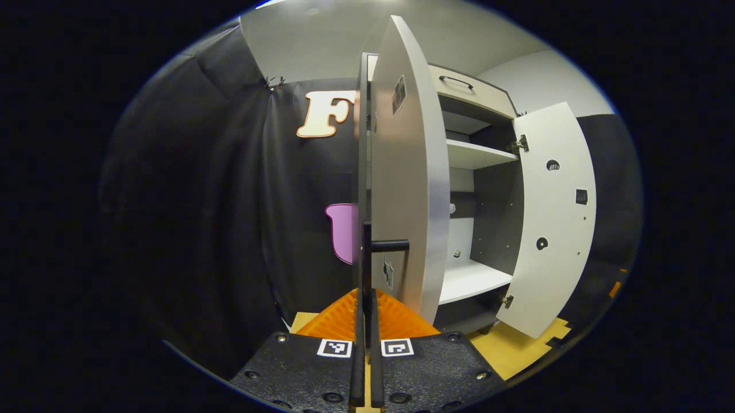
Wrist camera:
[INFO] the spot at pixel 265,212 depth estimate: 0.700 m
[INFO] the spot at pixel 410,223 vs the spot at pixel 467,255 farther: The spot at pixel 467,255
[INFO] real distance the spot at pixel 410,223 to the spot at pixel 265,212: 0.736 m
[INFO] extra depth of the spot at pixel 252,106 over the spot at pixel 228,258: 0.079 m
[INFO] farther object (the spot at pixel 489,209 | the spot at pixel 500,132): The spot at pixel 489,209
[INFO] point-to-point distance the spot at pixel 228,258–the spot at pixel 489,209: 0.947 m
